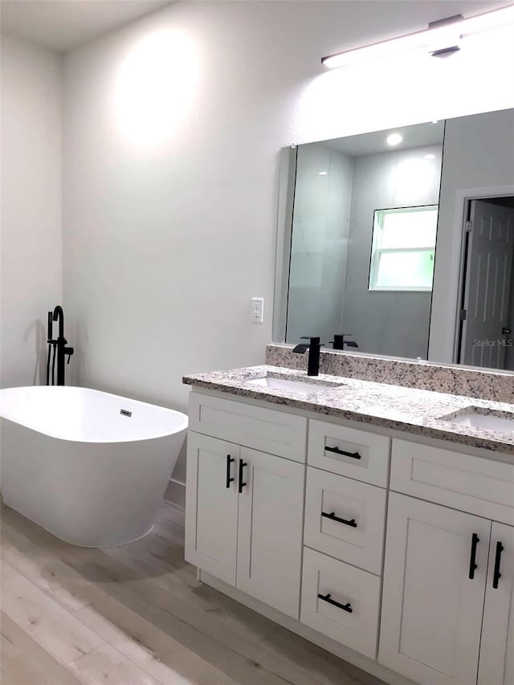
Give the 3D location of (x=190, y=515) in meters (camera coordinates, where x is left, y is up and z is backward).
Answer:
(0.27, -0.71, -2.31)

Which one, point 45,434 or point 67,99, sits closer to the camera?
point 45,434

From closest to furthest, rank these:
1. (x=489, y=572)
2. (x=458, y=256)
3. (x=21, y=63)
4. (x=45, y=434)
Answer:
(x=489, y=572) < (x=458, y=256) < (x=45, y=434) < (x=21, y=63)

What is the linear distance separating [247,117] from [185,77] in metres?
0.55

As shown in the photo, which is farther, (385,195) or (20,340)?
(20,340)

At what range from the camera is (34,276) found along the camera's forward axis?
387 centimetres

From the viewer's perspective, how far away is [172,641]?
200cm

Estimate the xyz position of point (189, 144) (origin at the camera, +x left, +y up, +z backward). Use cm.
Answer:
(37, 108, -308)

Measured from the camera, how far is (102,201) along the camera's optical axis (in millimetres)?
3648

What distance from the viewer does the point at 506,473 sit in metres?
1.46

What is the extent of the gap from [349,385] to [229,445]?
1.77 feet

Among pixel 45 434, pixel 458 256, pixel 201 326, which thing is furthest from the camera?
pixel 201 326

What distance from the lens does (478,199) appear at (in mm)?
2068

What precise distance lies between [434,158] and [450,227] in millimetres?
278

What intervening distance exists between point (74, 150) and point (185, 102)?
1.14 meters

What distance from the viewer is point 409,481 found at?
1.64 m

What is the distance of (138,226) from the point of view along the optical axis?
3416 mm

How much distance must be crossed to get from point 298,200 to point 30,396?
2123 millimetres

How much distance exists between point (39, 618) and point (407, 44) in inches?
101

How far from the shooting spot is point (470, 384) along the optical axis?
2.11 meters

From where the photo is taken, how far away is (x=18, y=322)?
3811 millimetres

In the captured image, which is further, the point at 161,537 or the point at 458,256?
the point at 161,537

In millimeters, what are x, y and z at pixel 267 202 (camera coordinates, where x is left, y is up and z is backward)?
(-49, 678, -2740)
